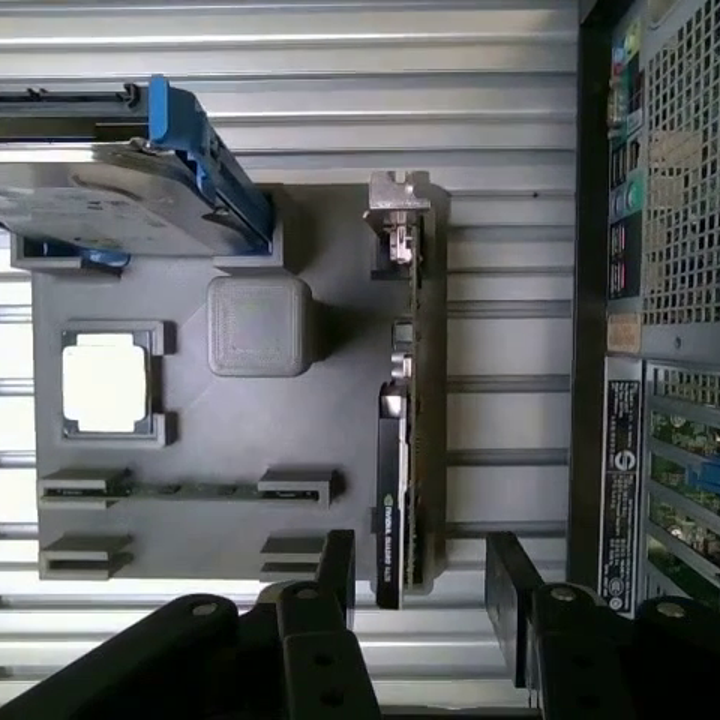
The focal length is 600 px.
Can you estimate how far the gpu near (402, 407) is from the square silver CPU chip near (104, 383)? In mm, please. 158 mm.
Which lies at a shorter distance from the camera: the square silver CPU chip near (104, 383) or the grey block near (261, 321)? The grey block.
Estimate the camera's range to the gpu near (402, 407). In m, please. 0.235 m.
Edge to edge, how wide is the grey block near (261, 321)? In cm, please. 2.9 cm.
